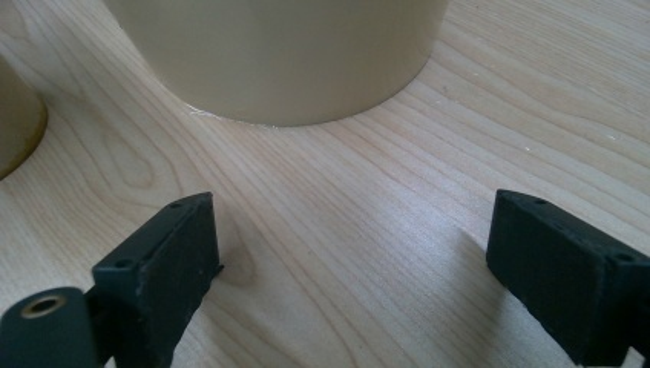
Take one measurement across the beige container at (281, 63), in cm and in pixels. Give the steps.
True size ≈ 10.5 cm
Edge pixels: (147, 62), (425, 62)
Apparent size = 425 − 147 = 278 px
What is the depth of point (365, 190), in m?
0.112
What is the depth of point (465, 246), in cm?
10.2
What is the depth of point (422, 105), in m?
0.130
